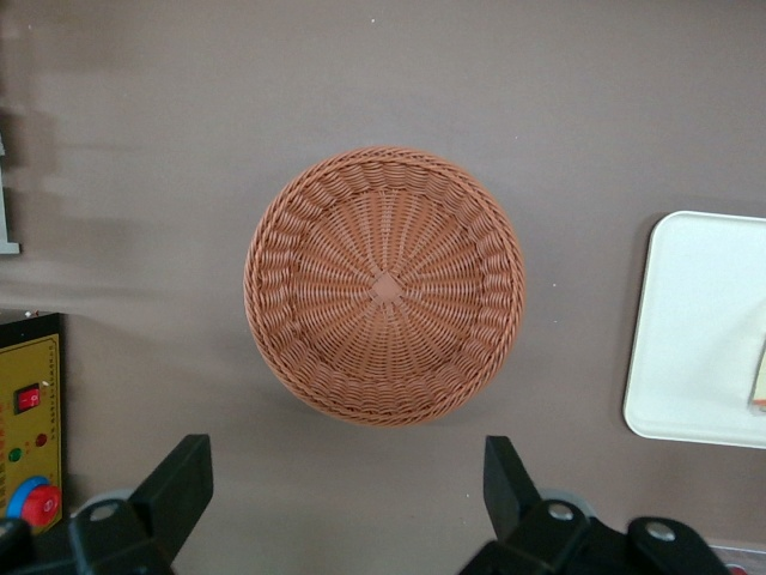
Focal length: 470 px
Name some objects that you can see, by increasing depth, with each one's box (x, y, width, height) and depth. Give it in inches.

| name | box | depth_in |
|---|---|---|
| yellow control box | [0, 310, 63, 224] | 19.7 |
| brown wicker basket | [244, 147, 280, 279] | 20.7 |
| white plastic tray | [624, 212, 142, 236] | 21.1 |

